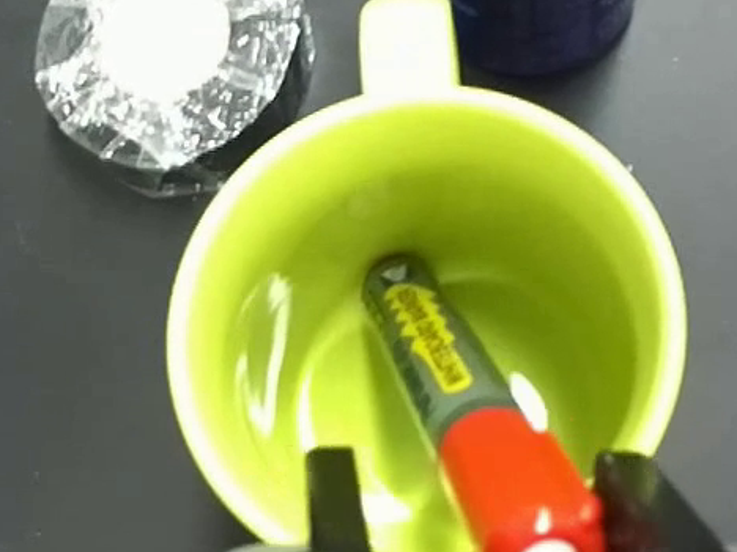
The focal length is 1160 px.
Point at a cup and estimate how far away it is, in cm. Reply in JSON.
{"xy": [438, 169], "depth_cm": 22.5}
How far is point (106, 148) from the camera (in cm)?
30.0
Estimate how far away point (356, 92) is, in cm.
30.7
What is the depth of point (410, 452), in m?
0.281
